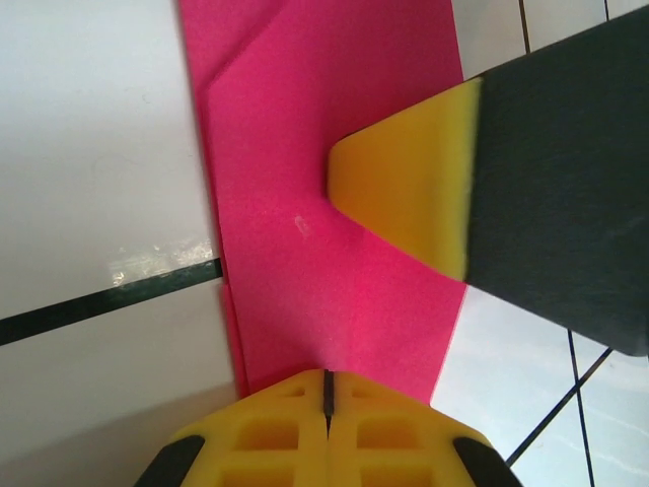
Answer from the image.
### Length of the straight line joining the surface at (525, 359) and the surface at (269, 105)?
About 13.6 cm.

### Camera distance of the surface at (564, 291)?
I'd say 6.8 cm.

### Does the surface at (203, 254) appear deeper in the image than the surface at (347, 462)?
Yes

